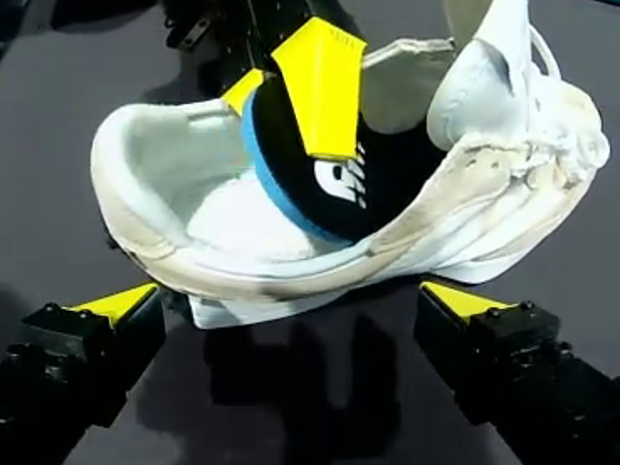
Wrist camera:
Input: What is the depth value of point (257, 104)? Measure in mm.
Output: 99 mm
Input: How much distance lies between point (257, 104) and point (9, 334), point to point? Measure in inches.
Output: 9.2 in
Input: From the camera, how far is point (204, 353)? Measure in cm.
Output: 18.2 cm
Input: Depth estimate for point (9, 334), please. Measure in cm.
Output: 17.4 cm
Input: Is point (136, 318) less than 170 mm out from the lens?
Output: Yep
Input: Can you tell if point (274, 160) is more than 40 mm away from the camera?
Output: Yep
